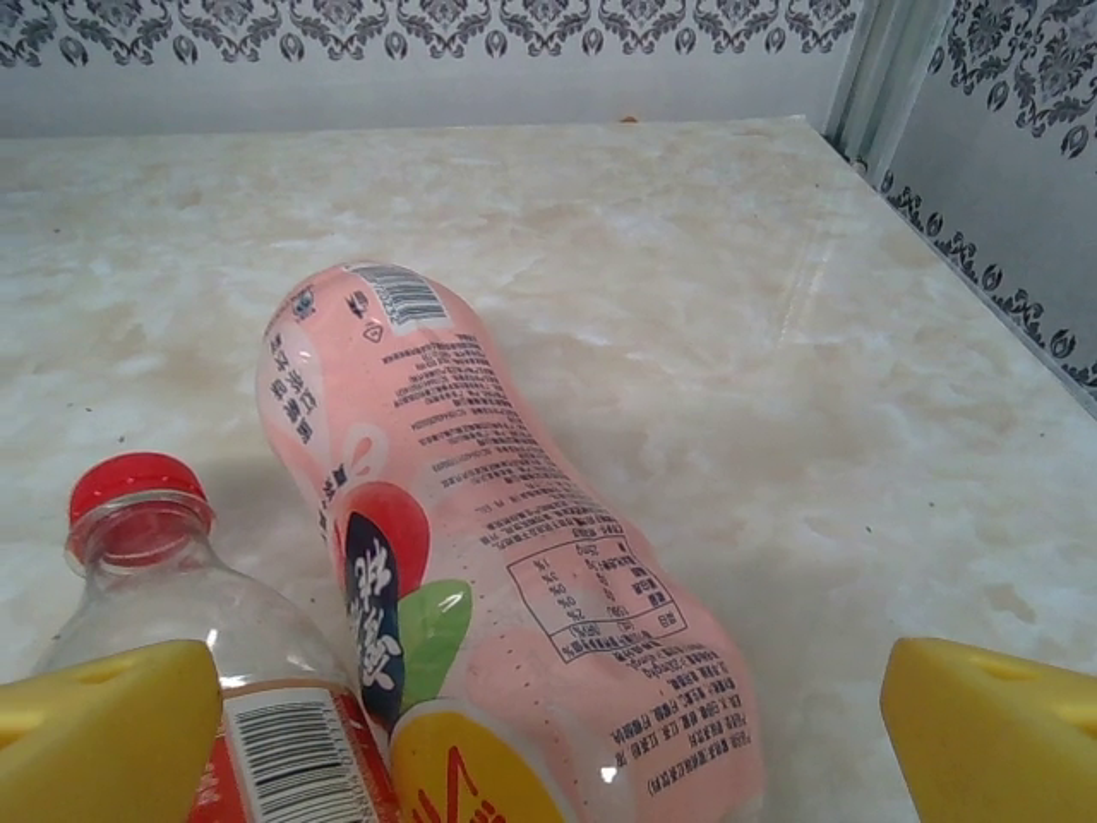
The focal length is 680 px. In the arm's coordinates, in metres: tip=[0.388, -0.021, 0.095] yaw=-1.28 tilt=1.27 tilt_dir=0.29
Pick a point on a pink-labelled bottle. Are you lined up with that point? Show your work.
Pink-labelled bottle: pixel (551, 684)
Spot straight below the gripper: (552, 717)
Gap right in the picture ≈ 0.000 m
Gap up in the picture ≈ 0.004 m
Picture right, in the arm's axes = (cos(yaw), sin(yaw)) = (cos(-1.28), sin(-1.28)) = (0.287, -0.958)
Picture up, in the arm's axes = (-sin(yaw), cos(yaw)) = (0.958, 0.287)
Move = gap right × picture right + gap up × picture up = 0.000 × (0.287, -0.958) + 0.004 × (0.958, 0.287) = (0.004, 0.001) m
Goal = tip + move = (0.388, -0.021) + (0.004, 0.001) = (0.392, -0.020) m
Length of the move = √(0.004² + 0.001²) = 0.004 m
Lined up (within 0.02 m)? 0.004 < 0.02, so yes
